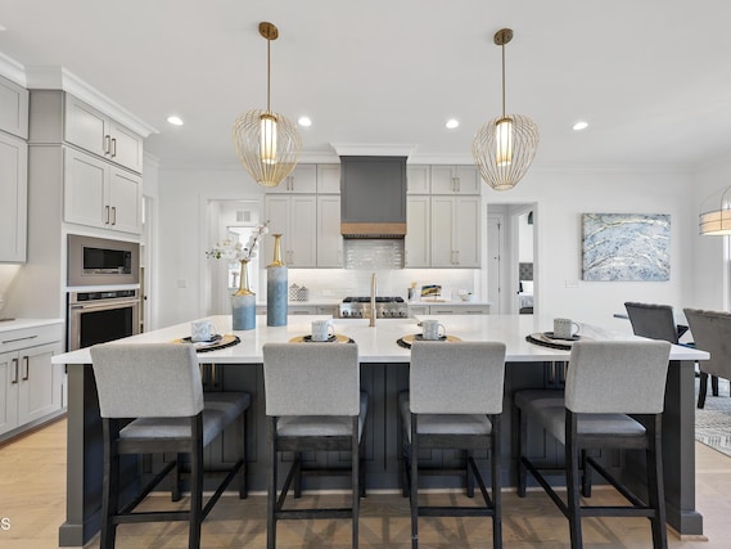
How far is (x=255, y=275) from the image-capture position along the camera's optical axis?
5.50 metres

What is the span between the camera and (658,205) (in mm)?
4777

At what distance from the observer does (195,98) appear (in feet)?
10.3

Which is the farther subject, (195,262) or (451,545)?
(195,262)

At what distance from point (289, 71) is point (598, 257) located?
178 inches

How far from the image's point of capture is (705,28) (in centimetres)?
208

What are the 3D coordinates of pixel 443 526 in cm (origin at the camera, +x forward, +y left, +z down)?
(171, -39, 124)

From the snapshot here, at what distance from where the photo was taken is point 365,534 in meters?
1.66

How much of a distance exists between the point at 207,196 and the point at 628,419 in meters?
5.01

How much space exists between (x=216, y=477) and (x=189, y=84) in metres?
2.87

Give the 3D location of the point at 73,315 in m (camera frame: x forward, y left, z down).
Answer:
(2.98, 2.38, 0.34)

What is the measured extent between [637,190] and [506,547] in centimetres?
512

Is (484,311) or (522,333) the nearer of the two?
(522,333)

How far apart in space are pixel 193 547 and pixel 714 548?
2.28 m

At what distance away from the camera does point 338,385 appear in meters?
1.42

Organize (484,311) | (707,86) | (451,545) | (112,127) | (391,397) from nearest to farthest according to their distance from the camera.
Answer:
1. (451,545)
2. (391,397)
3. (707,86)
4. (112,127)
5. (484,311)

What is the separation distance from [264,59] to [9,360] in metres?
2.77

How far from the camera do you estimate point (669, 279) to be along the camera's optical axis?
15.7 ft

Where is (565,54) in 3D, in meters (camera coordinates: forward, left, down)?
(2.37, -1.38, -1.51)

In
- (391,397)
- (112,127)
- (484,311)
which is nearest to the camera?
(391,397)

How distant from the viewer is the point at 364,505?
1.86 meters

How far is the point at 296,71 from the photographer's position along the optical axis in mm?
2657

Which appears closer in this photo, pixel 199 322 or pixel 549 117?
pixel 199 322
